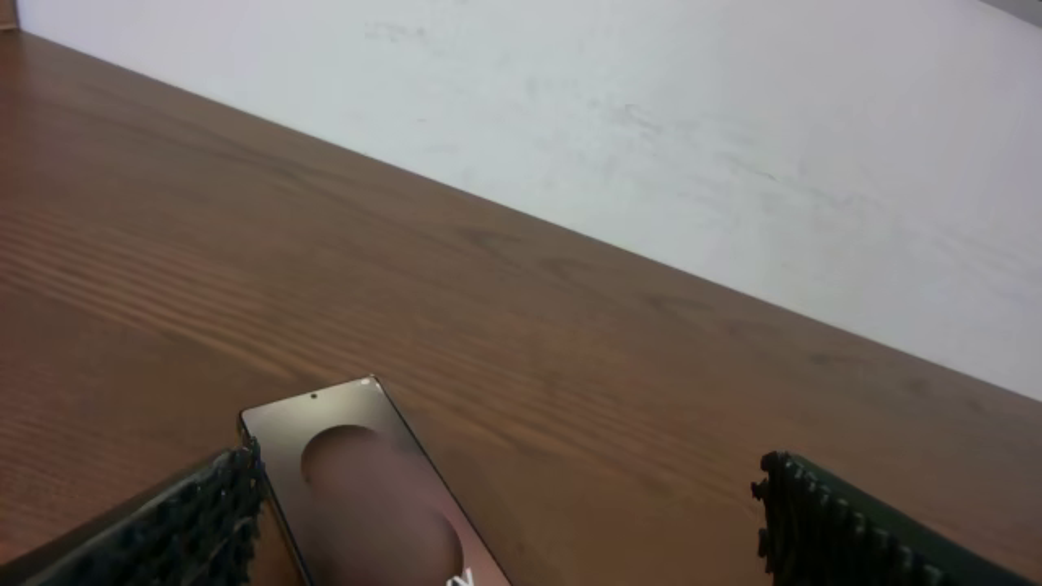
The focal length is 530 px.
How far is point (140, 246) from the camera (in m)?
0.350
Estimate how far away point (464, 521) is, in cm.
25.9
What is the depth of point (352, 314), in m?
0.369
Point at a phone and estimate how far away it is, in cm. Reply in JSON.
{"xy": [378, 529], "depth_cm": 24.4}
